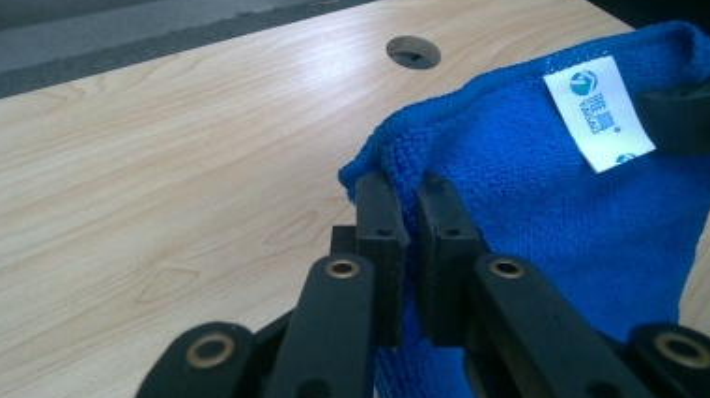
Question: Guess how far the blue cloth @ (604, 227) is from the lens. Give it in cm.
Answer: 12.7cm

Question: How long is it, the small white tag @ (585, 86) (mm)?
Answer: 34mm

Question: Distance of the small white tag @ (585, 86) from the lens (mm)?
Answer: 128mm

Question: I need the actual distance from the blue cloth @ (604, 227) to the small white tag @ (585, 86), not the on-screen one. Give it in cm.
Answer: 4.5cm

